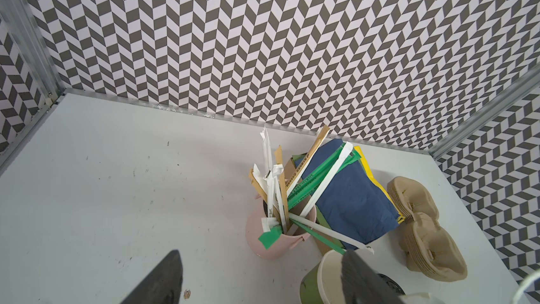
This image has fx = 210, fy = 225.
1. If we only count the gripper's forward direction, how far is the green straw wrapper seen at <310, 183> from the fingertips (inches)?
Roughly 8.9 inches.
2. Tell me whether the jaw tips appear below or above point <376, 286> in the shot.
In the shot, the jaw tips are above point <376, 286>.
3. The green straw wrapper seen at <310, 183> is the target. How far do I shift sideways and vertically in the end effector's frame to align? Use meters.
It's 0.097 meters right and 0.145 meters down in the gripper's frame.
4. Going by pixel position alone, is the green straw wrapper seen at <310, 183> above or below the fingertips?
The green straw wrapper seen at <310, 183> appears above the fingertips in the picture.
